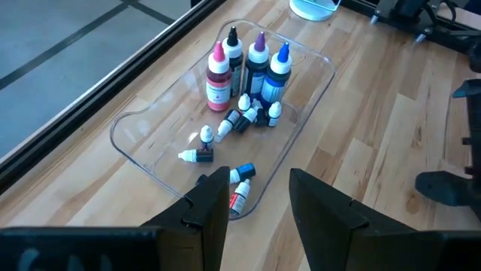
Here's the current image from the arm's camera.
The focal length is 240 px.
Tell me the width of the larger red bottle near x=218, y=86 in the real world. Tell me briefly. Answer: It's about 3.4 cm across.
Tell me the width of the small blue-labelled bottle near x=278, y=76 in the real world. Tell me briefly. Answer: It's about 3.0 cm across.
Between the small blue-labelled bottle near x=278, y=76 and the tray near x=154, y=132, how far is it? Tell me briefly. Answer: Roughly 20.0 cm.
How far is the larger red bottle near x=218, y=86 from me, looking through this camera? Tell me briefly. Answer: Somewhere near 34.1 cm.
